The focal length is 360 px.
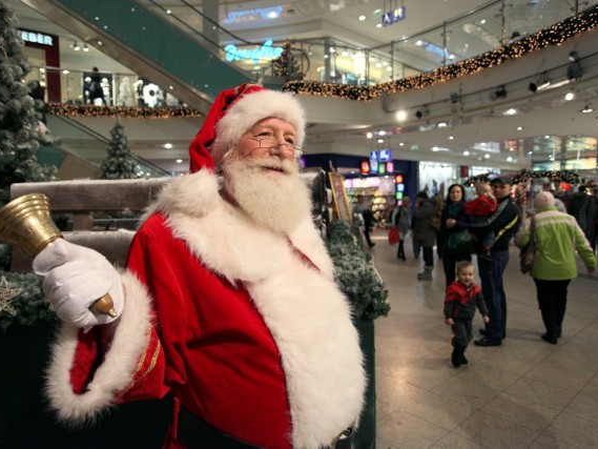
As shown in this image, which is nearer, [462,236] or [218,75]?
[462,236]

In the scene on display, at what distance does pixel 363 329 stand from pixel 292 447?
1151 mm

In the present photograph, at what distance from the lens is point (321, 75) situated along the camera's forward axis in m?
10.4

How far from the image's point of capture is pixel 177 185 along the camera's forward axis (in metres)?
1.16

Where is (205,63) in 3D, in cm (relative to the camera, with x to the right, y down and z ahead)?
(-181, -310, 699)

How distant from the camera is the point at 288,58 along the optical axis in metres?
9.57

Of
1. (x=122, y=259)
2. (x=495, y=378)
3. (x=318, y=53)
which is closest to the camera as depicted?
(x=122, y=259)

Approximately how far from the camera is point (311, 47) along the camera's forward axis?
1039cm

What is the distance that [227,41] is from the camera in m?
14.5

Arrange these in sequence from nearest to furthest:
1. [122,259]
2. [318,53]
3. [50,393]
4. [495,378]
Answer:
[50,393], [122,259], [495,378], [318,53]

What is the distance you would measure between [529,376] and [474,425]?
1.07 meters

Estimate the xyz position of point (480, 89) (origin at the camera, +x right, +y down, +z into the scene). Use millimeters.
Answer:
(4177, -3096, 8499)

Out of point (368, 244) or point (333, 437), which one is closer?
point (333, 437)

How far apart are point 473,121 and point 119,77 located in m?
10.2

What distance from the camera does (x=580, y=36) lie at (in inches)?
256

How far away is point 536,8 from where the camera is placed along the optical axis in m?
7.93

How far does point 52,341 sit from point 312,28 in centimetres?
1503

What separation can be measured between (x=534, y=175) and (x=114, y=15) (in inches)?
397

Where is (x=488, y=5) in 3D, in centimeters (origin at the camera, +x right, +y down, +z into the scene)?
(422, -489, 827)

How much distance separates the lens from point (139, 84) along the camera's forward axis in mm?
10619

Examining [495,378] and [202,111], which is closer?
[495,378]

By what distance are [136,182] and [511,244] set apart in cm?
1268

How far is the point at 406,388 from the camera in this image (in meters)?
3.12
